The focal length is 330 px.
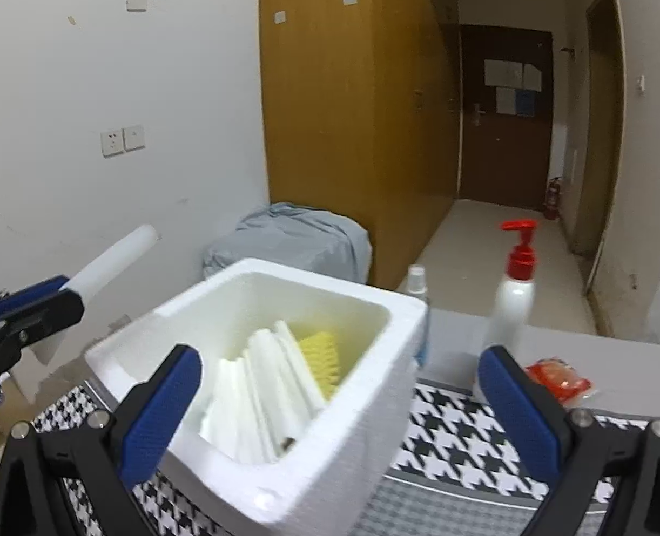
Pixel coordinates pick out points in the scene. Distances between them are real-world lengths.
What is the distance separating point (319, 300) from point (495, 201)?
148.66 inches

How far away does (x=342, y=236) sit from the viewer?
4.487 feet

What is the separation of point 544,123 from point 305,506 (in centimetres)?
385.6

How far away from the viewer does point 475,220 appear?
9.768 feet

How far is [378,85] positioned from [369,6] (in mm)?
351

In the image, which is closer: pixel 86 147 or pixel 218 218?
pixel 86 147

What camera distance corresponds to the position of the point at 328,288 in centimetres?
25.0

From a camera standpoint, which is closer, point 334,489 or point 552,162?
point 334,489

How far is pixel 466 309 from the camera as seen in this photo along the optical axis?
1.744 metres

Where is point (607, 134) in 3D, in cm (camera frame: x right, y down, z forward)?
(206.9, -96.6, 165.7)

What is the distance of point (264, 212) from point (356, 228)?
1.657ft

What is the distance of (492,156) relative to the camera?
10.537 feet

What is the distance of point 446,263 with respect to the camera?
2.243 meters

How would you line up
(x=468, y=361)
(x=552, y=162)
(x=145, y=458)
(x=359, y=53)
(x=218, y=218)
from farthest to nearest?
(x=552, y=162)
(x=218, y=218)
(x=359, y=53)
(x=468, y=361)
(x=145, y=458)

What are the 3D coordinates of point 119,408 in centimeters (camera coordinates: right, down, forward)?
(-5.8, 3.9, 7.2)

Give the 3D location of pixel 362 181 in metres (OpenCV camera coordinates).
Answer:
(0.138, -0.372, 1.392)

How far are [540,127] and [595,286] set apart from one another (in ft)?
6.965

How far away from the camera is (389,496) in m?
0.237

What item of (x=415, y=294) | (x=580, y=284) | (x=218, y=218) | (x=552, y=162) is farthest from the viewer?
(x=552, y=162)

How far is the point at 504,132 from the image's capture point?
302.6 centimetres

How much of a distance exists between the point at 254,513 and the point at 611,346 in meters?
0.506

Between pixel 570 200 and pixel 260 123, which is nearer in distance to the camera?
pixel 260 123

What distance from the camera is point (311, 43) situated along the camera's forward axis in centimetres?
120.3
